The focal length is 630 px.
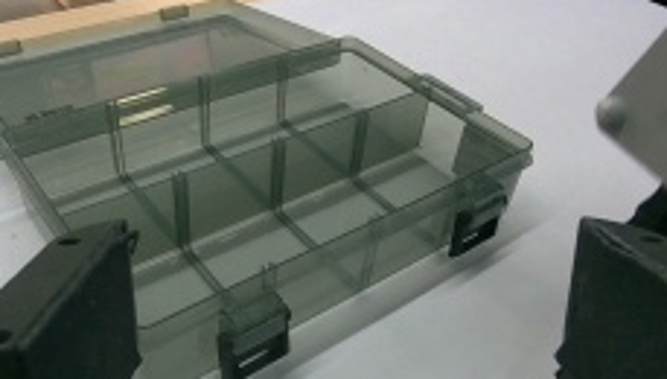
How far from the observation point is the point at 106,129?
0.949 feet

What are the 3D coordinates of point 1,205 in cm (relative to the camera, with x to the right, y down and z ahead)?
(-15.3, 0.7, 28.2)

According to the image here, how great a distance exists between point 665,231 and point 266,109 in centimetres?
21.7

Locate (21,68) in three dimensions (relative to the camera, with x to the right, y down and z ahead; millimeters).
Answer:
(-189, -73, 376)

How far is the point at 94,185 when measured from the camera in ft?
0.98

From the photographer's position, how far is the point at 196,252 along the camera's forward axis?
27.1cm

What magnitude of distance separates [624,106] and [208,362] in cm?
15.1

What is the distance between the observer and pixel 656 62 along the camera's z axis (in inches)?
5.60

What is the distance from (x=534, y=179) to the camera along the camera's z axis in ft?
1.14

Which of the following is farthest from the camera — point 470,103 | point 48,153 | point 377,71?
point 377,71

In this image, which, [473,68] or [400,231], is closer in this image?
[400,231]

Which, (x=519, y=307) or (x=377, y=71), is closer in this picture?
(x=519, y=307)

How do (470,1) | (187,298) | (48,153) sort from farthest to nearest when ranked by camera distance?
(470,1) > (48,153) > (187,298)

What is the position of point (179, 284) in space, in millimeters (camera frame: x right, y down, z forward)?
(-64, 39, 256)

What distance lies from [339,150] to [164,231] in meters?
0.09

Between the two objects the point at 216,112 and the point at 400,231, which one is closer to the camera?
the point at 400,231

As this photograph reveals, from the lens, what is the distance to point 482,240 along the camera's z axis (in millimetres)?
288

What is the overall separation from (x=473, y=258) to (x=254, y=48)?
0.22 m

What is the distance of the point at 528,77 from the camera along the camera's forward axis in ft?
1.46

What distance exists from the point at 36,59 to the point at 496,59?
310 millimetres

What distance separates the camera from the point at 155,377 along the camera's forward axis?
0.20 m

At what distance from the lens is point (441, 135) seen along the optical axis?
0.33 m

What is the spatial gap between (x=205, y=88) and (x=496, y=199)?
0.15 m
